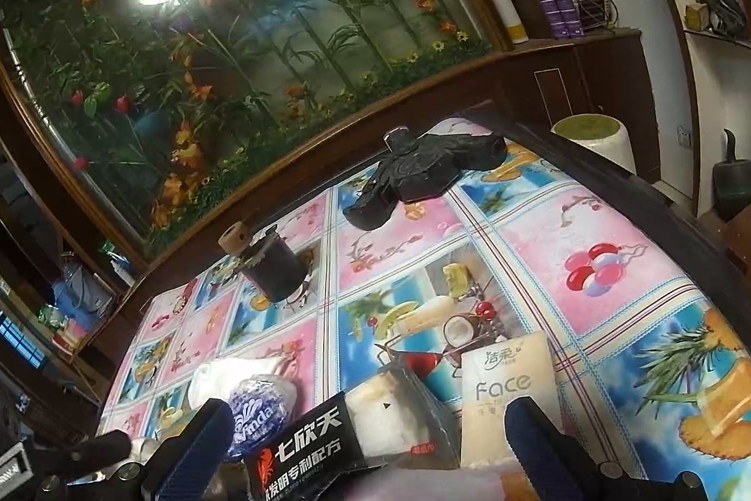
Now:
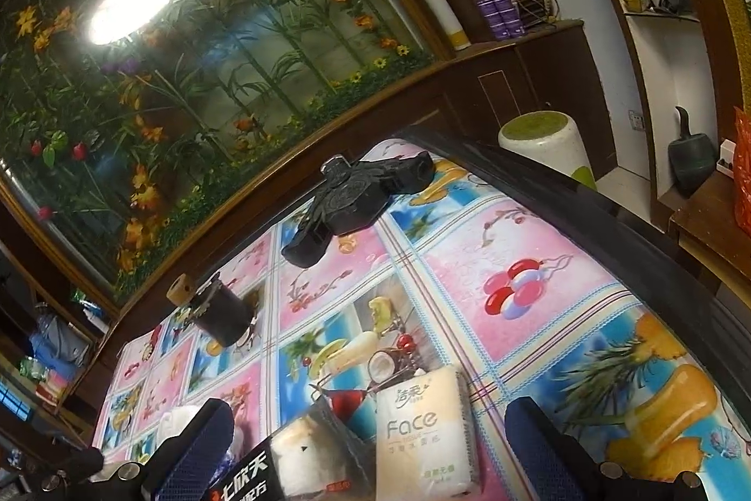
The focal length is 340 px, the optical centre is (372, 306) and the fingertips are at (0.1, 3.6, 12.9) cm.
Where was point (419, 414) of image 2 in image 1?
[511, 376]
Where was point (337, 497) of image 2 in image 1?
[418, 461]
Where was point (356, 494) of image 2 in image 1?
[438, 459]
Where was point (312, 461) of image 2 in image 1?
[396, 419]
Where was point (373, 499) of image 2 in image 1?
[456, 465]
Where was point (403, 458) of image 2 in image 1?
[494, 421]
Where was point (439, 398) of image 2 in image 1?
[533, 361]
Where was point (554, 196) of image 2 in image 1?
[627, 190]
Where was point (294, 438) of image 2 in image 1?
[375, 394]
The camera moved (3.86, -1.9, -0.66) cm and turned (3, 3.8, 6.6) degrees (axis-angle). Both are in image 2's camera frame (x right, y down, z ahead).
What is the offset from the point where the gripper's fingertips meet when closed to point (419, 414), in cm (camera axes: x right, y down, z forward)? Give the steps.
Same point in image 1: (511, 376)
Lens distortion: too large to triangulate
Estimated depth: about 16.1 cm
Right of the camera: about 2.3 cm
Down from the camera: about 5.3 cm
Offset = (right, down, depth) - fingertips = (2.3, 5.3, 16.1) - (0.1, 3.6, 12.9) = (2.2, 1.7, 3.2) cm
Would the fingertips close on that exact spot? no
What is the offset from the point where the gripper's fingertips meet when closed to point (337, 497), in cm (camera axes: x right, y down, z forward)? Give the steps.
Same point in image 1: (418, 461)
Lens distortion: too large to triangulate
Estimated depth: about 14.8 cm
Right of the camera: about -1.7 cm
Down from the camera: about 9.4 cm
Offset = (right, down, depth) - fingertips = (-1.7, 9.4, 14.8) - (0.1, 3.6, 12.9) = (-1.8, 5.8, 1.9) cm
Would the fingertips close on that exact spot? no
